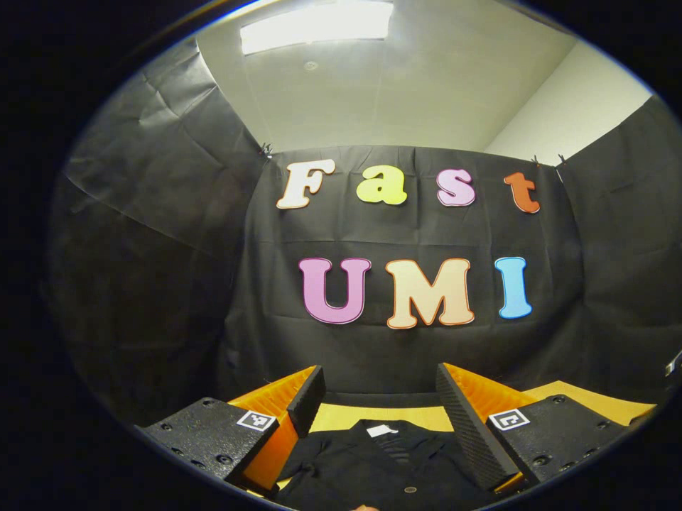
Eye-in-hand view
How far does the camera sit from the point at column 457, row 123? 1.512 meters
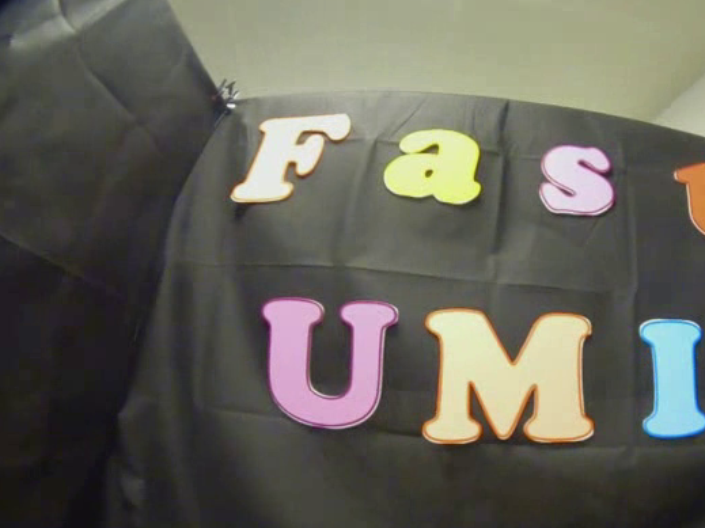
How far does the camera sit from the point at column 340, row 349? 0.833 meters
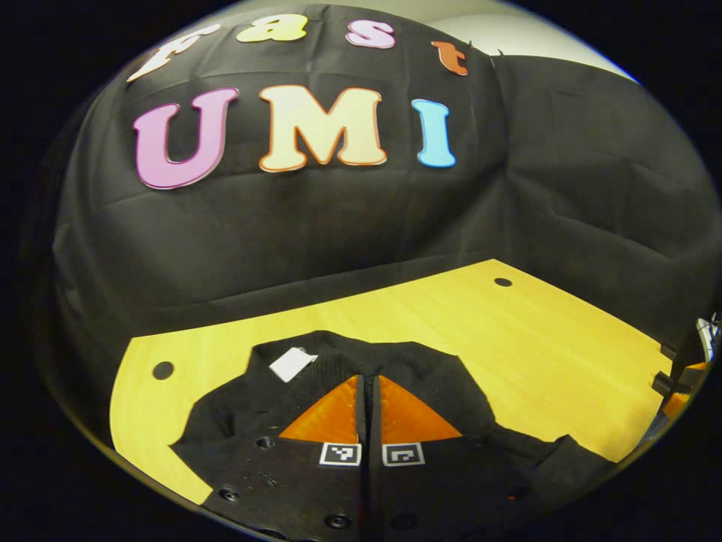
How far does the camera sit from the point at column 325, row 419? 0.090 meters
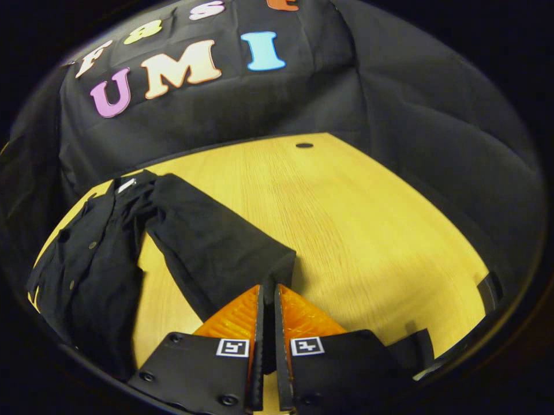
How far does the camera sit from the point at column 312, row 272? 0.201 meters
